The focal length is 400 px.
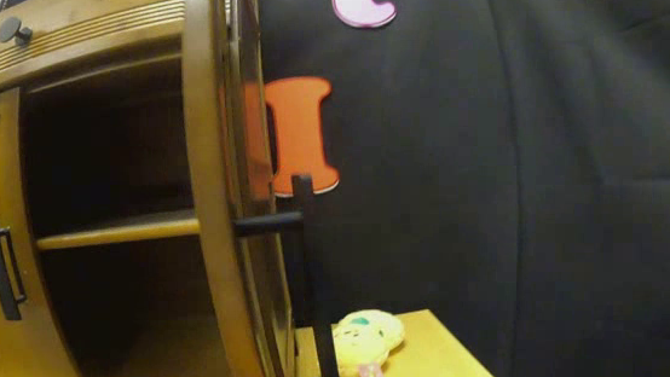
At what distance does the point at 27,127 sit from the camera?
35.2cm

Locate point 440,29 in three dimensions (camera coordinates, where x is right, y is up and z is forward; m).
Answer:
(0.257, 0.454, 0.865)

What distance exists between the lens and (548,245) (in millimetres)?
823

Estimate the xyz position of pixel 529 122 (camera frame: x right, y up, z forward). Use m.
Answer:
(0.468, 0.191, 0.848)

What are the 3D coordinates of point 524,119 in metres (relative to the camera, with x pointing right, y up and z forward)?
(0.459, 0.202, 0.856)

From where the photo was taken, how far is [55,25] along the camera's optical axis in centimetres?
32.9

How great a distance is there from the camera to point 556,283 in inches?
31.43

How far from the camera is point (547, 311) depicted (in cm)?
81.9

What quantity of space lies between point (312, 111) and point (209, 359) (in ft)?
2.04

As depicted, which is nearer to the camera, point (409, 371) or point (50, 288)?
point (50, 288)

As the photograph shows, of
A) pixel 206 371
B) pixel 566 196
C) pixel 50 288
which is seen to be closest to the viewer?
pixel 50 288

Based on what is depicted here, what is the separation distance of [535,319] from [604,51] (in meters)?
0.76

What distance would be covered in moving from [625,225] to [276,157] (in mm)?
778

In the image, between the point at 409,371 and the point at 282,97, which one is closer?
the point at 409,371

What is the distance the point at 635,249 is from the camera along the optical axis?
60.5cm

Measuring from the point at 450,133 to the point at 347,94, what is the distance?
25.9 centimetres

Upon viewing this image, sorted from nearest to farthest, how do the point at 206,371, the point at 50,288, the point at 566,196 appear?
the point at 50,288, the point at 206,371, the point at 566,196

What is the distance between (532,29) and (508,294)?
0.77 metres

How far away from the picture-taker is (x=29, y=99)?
0.34 meters

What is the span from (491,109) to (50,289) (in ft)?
3.14

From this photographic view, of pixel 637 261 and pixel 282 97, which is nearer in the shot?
pixel 637 261

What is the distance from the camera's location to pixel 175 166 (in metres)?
0.72

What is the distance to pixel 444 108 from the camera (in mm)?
873
